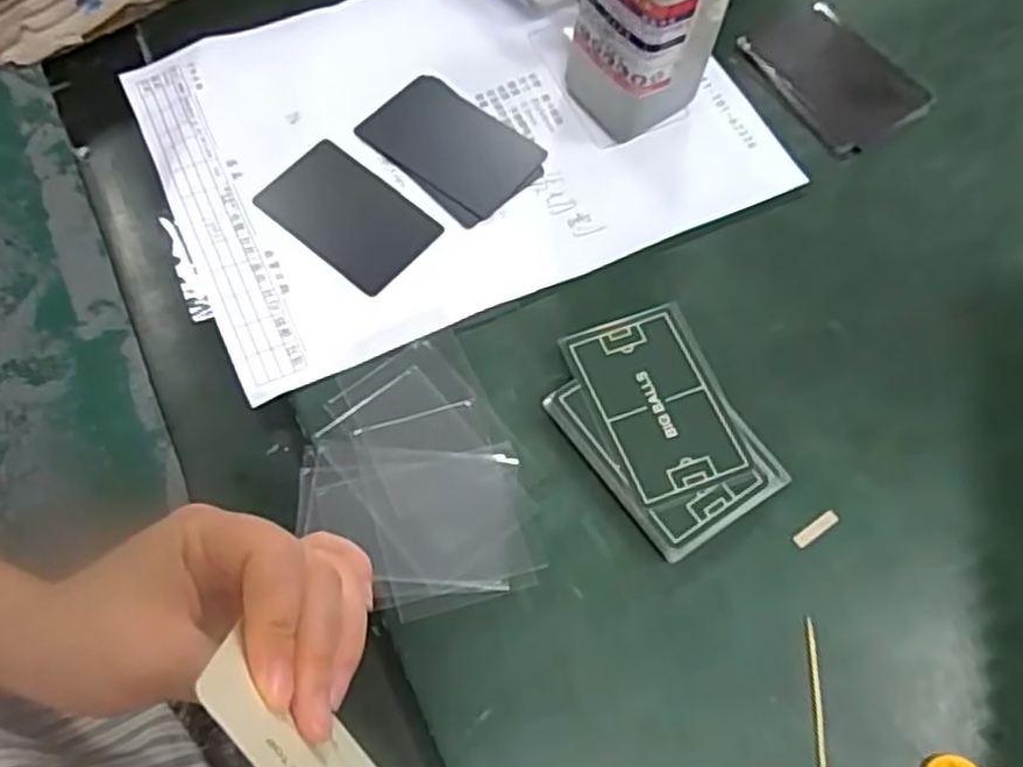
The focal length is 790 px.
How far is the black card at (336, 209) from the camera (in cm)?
39.2
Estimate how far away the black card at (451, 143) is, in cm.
40.7
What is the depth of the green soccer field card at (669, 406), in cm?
34.3
